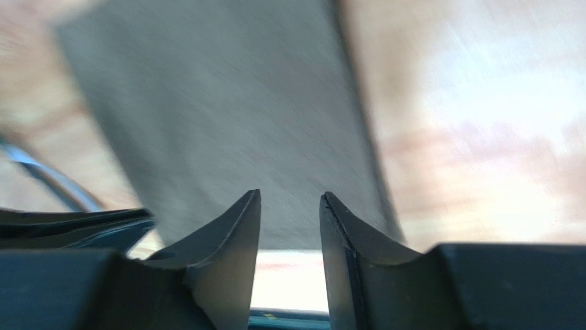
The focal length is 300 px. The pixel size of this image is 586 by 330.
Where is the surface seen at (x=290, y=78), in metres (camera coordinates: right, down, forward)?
(-0.002, -0.058, 0.203)

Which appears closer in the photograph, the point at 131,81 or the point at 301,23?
the point at 301,23

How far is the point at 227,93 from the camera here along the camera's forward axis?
0.225 meters

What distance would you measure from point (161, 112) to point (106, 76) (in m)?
0.059

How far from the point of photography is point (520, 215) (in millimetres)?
192

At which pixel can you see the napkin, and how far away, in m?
(219, 100), 0.230 m

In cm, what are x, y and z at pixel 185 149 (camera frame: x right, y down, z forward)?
(-9.5, -1.4, 26.5)

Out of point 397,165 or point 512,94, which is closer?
point 512,94

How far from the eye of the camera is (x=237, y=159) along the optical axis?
250 mm

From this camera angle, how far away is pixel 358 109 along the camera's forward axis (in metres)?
0.197

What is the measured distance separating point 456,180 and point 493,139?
0.034 meters

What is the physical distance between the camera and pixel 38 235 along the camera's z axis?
7.74 inches

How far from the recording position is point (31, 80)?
295mm

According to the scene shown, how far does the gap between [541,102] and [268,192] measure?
0.621ft

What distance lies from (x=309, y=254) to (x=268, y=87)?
0.151 metres

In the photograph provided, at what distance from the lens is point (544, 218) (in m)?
0.188

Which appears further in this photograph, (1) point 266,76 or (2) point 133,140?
(2) point 133,140

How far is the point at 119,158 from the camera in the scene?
30.3 cm
